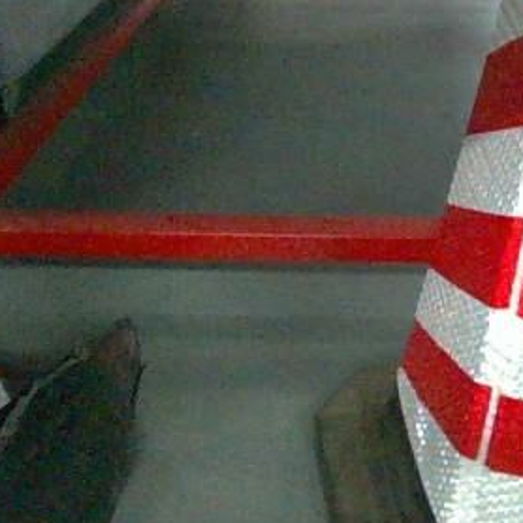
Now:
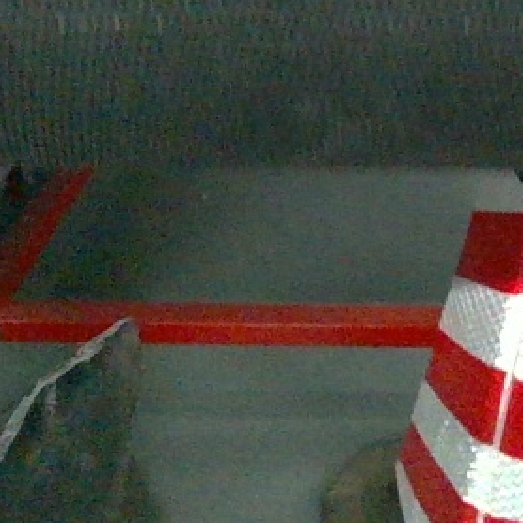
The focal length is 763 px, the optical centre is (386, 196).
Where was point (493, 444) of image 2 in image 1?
[510, 308]
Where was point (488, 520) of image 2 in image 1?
[502, 400]
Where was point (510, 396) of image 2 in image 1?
out of view
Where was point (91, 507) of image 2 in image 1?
on the gripper
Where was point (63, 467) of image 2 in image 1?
on the gripper
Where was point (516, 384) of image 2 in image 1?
out of view
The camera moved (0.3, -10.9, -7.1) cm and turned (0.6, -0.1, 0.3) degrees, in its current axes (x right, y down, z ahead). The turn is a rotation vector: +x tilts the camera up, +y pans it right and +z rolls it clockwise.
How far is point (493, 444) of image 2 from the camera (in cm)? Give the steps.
Match in image 1: (510, 308)
Lens distortion: small
With the camera's turn undone = (510, 308) rotated by (-0.6, 0.1, -0.3) degrees = (512, 316)
Parallax in y = 316 - 444 = -128 px
Pixels from centre = 316 - 196 = 120 px
Depth = (focal length × move down - pixels from centre × move ahead) / parallax = (763 × (-10.9) - 120 × (-7.1)) / (-128) = (-8316.7 - (-852)) / (-128) = -7464.7 / (-128) = 58.3 cm
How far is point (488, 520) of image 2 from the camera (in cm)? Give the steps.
Match in image 1: (502, 400)
Lens distortion: small
With the camera's turn undone = (502, 400) rotated by (-0.6, 0.1, -0.3) degrees = (505, 408)
Parallax in y = 408 - 520 = -112 px
Pixels from centre = 408 - 196 = 212 px
Depth = (focal length × move down - pixels from centre × move ahead) / parallax = (763 × (-10.9) - 212 × (-7.1)) / (-112) = (-8316.7 - (-1505.2)) / (-112) = -6811.5 / (-112) = 60.8 cm
